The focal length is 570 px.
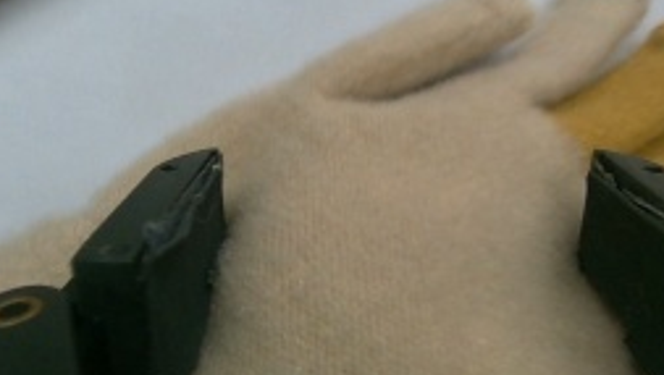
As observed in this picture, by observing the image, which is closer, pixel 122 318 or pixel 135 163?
pixel 122 318

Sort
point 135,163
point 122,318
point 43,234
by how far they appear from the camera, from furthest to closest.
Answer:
point 135,163 > point 43,234 > point 122,318

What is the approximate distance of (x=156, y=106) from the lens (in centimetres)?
13.6

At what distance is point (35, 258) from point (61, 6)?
0.246 ft

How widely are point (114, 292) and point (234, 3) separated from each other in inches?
3.96

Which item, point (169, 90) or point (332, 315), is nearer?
point (332, 315)

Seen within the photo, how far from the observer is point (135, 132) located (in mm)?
134

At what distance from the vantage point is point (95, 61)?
0.456 ft

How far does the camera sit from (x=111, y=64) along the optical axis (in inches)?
5.48

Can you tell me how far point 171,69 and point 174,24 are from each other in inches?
0.52

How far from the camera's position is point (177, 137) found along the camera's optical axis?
0.128m

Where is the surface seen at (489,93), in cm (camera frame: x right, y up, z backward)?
(3.1, 1.9, -11.1)

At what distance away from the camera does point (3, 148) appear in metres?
0.130

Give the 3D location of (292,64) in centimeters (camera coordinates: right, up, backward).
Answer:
(-1.0, 3.1, -14.3)

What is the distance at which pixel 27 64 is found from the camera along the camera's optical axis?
0.450ft

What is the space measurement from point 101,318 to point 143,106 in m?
0.078

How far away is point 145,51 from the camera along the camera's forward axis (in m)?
0.141
